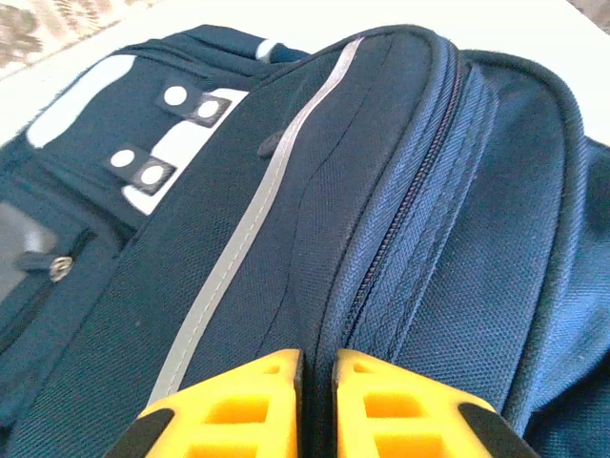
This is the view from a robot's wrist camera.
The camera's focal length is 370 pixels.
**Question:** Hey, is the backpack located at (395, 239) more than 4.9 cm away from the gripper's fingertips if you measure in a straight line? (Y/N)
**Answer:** N

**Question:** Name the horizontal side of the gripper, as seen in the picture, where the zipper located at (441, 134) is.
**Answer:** right

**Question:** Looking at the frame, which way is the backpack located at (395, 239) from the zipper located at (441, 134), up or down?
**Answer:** down

